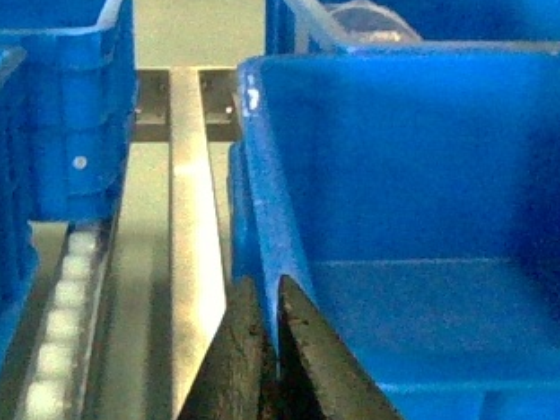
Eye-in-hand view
Q1. Say the depth of the roller track located at 51,379. Roughly is fine.
A1. About 44 cm.

Q2. Does the spot at 300,322 fall at a range of less than 4 cm from the camera?
A2. No.

Q3. Estimate how far from the lens the spot at 26,87 is. Roughly is fine.
A3. About 53 cm.

Q4. depth from camera for the spot at 230,320
Roughly is fine.
A4. About 9 cm.

Q5. Between the spot at 15,187 and the spot at 541,239, which is at greater depth?
A5. The spot at 541,239.

Q6. I want to know how far the spot at 320,191 is from the camera. Roughly is fine.
A6. About 53 cm.

